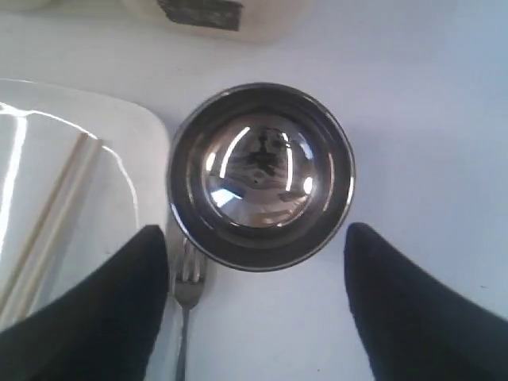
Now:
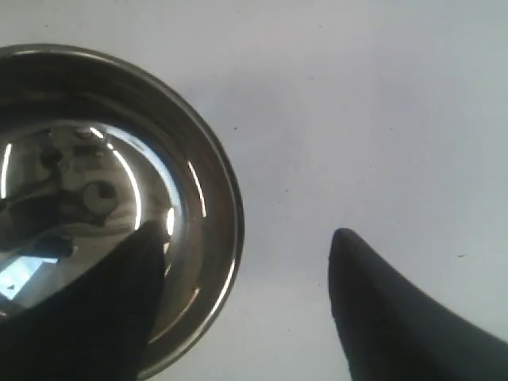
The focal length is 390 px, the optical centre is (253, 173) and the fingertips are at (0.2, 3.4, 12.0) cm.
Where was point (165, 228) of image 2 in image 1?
[303, 188]
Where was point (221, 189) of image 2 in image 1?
[345, 174]
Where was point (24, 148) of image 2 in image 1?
[253, 131]
